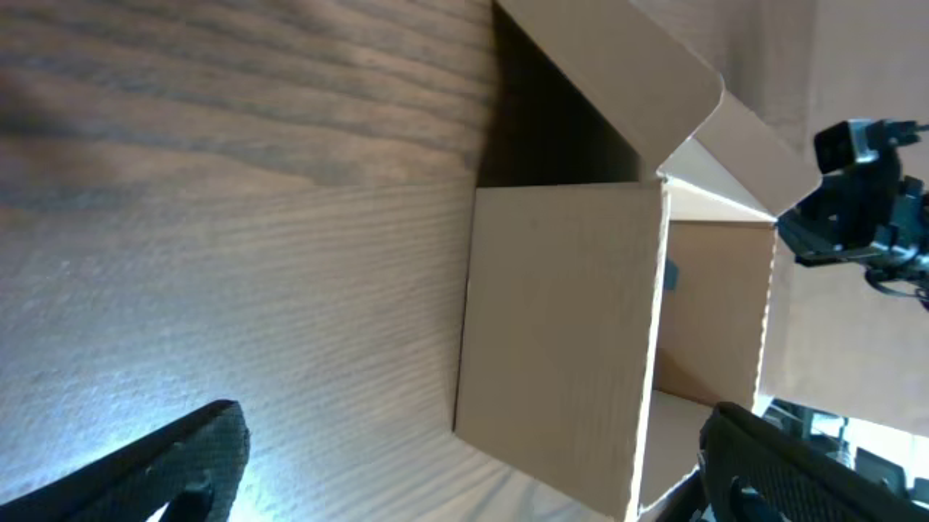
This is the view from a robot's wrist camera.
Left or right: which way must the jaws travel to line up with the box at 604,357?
right
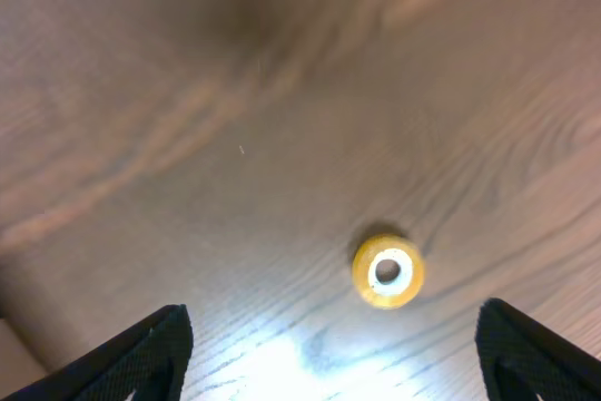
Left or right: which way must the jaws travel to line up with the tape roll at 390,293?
right
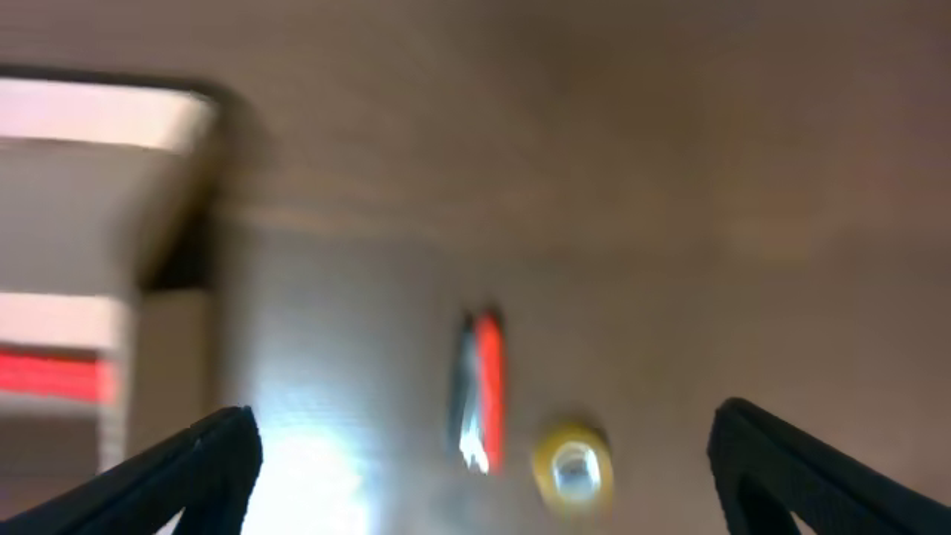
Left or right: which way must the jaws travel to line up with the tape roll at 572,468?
right
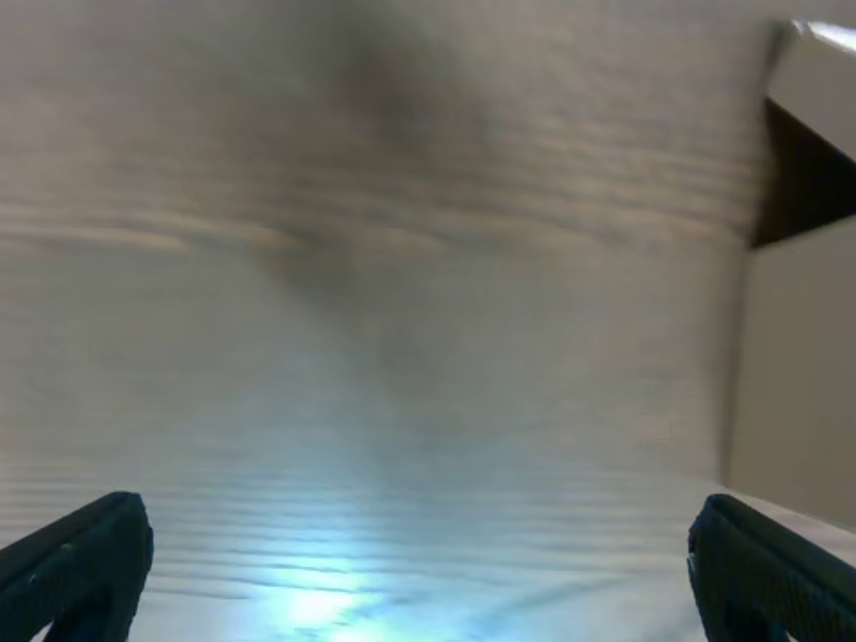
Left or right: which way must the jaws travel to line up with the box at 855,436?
right
